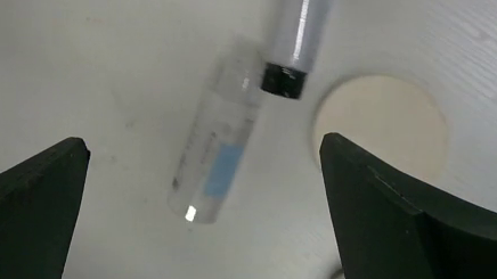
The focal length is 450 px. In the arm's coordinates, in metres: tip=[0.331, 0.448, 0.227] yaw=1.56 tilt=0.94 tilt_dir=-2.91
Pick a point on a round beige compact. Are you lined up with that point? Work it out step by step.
Round beige compact: at (388, 115)
Where the gripper would land, going straight down: (294, 117)
Gap right in the image ~ 0.064 m
Gap up in the image ~ 0.001 m
Image right, in the arm's axes = (cos(yaw), sin(yaw)) = (cos(1.56), sin(1.56)) = (0.011, 1.000)
Image up, in the arm's axes = (-sin(yaw), cos(yaw)) = (-1.000, 0.011)
Move = gap right * image right + gap up * image up = 0.064 * (0.011, 1.000) + 0.001 * (-1.000, 0.011) = (0.000, 0.064) m
Goal = tip + move = (0.331, 0.448) + (0.000, 0.064) = (0.331, 0.512) m
Length of the move = sqrt(0.000**2 + 0.064**2) = 0.064 m
Lined up (within 0.02 m)? 0.064 >= 0.02, so no
